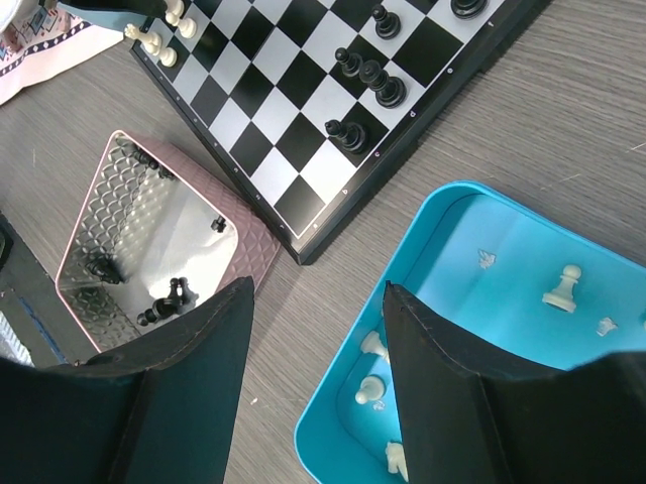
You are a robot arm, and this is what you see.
For a person standing where the camera is and facing the same way, which hand, right or left, is farther from the blue tray @ [476, 254]?
Answer:
left
If the blue tray @ [476, 254] were nudged away from the picture's centre line, which way would it travel, left or right?
Answer:
right
